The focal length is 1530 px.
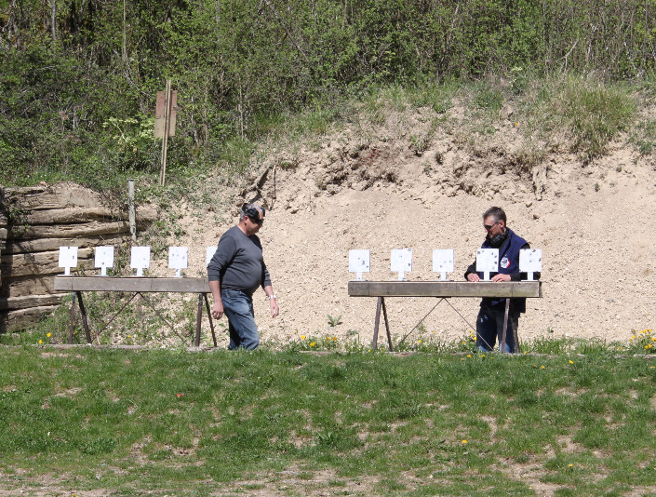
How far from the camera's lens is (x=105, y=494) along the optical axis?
32.9ft

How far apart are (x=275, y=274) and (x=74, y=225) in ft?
11.0

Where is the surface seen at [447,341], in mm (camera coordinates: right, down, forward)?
(1618, 1257, 20812)

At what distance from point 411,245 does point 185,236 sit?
4.01m

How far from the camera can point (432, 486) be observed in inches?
406

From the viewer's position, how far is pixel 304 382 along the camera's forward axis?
555 inches

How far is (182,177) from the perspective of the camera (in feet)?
92.9

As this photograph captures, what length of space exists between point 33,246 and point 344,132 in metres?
7.97

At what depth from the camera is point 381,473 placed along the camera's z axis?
11.1 metres

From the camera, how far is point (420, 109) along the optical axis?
93.8 feet

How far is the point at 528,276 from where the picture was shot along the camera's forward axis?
52.5ft

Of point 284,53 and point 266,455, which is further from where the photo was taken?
point 284,53

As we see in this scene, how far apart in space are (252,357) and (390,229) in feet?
36.3

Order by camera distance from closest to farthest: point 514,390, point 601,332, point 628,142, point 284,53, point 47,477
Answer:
point 47,477, point 514,390, point 601,332, point 628,142, point 284,53

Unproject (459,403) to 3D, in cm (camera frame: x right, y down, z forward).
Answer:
(111, 131, 1296)

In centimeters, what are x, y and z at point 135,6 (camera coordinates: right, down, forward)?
(-433, -543, 3447)

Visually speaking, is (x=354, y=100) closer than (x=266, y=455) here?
No

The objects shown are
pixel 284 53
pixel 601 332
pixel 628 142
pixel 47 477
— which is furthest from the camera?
pixel 284 53

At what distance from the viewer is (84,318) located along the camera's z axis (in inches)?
724

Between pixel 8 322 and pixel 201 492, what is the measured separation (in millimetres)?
12082

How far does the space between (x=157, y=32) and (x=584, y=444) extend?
80.4ft

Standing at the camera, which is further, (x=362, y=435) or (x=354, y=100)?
(x=354, y=100)

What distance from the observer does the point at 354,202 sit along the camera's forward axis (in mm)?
27359
